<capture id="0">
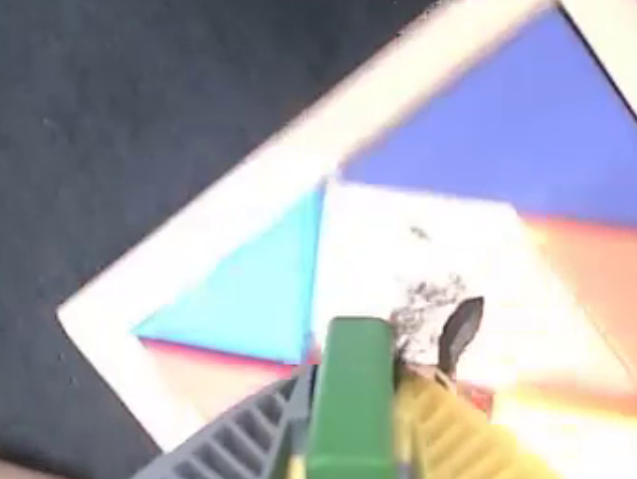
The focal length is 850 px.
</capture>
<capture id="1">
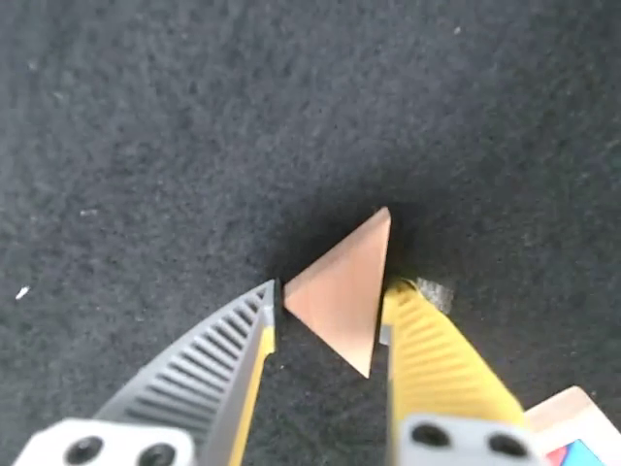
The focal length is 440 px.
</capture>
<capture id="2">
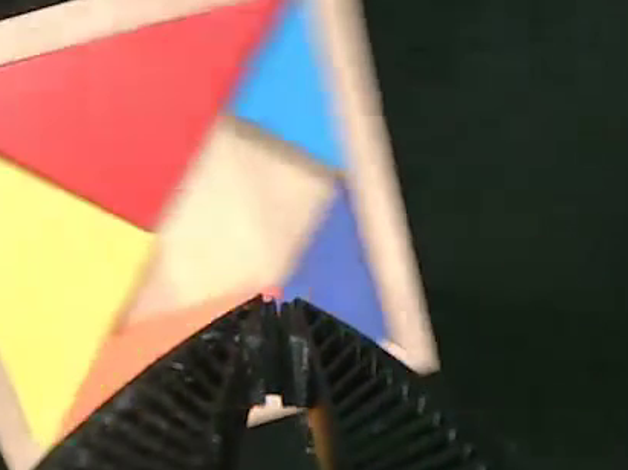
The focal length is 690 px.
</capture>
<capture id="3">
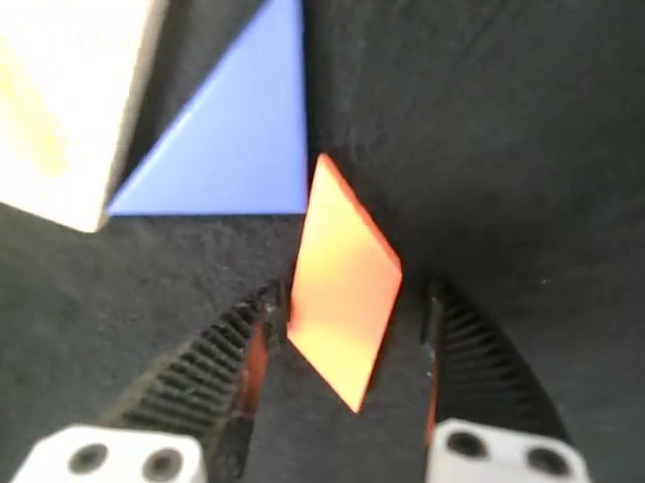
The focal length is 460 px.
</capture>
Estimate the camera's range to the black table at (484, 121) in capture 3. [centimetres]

10.1 cm

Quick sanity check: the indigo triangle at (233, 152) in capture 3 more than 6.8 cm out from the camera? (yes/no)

yes

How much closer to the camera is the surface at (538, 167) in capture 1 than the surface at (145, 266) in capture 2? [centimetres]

8.8 cm

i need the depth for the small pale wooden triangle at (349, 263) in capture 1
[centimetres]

10.3 cm

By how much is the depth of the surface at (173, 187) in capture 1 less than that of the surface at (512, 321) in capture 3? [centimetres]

2.7 cm

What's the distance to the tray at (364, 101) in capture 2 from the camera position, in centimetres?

17.8 cm

